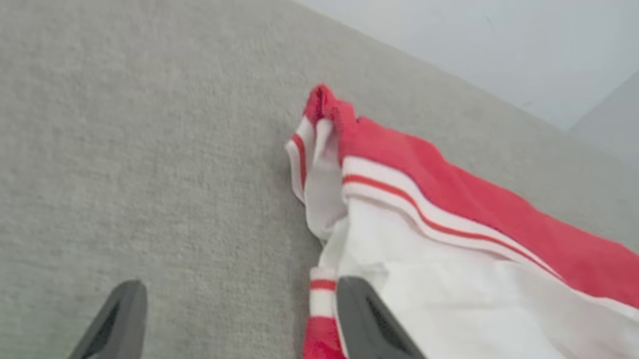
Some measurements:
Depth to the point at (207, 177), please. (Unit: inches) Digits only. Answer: 7.4
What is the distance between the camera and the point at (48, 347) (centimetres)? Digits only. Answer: 12.1
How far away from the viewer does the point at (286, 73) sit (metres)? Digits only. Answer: 0.282
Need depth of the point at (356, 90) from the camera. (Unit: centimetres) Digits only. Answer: 31.0
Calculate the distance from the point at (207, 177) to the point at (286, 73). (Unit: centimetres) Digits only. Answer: 11.4
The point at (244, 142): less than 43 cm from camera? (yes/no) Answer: yes
